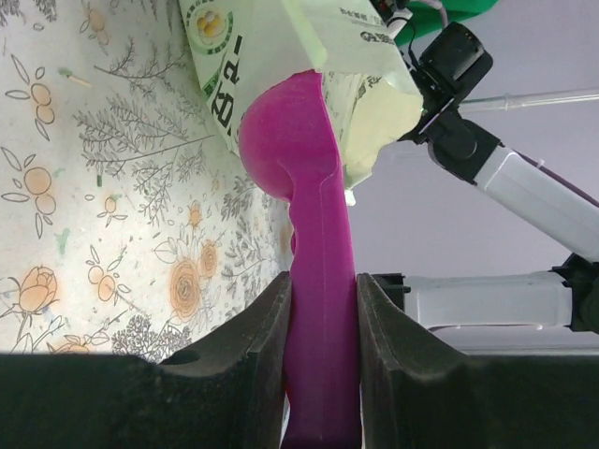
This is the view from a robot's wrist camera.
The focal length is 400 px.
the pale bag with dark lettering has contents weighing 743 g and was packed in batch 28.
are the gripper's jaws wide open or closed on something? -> they're closed on something.
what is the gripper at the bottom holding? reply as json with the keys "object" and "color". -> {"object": "scoop", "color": "magenta"}
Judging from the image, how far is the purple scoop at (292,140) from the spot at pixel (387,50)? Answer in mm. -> 95
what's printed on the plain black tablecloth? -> the tablecloth isn't plain black, it's a light one with a flower and leaf pattern.
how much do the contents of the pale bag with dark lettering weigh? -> the contents weigh 743 g.
